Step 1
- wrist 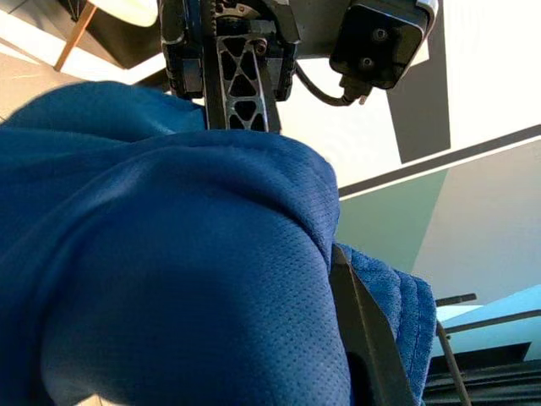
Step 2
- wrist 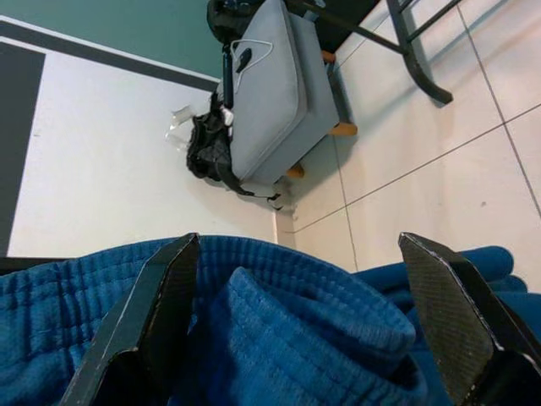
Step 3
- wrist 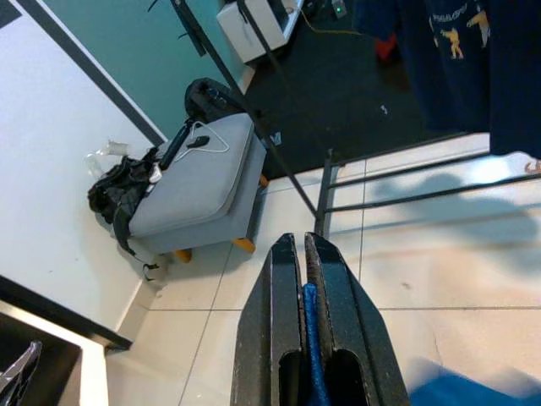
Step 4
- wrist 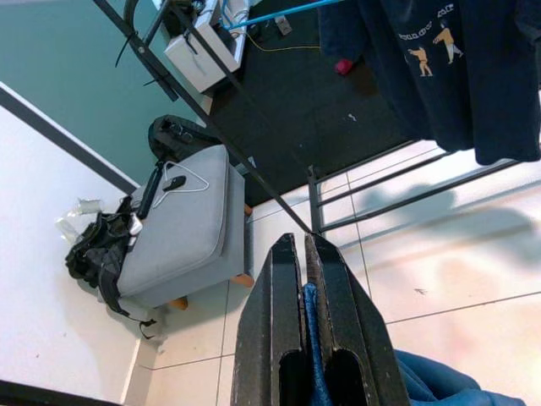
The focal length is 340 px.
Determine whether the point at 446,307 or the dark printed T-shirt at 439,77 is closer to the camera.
The dark printed T-shirt at 439,77.

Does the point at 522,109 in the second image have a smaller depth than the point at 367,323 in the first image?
No.

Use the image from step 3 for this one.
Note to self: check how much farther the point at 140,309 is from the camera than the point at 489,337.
58.8 cm.

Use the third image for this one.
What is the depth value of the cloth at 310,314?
7.6 cm.

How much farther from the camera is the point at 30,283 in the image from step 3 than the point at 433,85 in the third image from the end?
20.1 cm.

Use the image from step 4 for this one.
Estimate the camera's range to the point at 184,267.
100.1 cm.

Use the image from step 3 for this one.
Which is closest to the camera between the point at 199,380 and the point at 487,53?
The point at 487,53.

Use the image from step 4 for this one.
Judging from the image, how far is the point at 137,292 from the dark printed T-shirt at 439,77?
101.4 cm.

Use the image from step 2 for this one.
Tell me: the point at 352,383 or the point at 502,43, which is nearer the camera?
The point at 352,383.

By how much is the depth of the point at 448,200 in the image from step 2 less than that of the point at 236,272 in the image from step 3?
38.9 cm.

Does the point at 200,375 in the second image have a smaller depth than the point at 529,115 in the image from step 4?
Yes.

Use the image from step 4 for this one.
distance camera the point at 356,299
7.9 cm.

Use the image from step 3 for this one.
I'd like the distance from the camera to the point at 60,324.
115.1 cm.

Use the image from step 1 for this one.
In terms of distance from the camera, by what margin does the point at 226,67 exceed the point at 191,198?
5.7 cm.

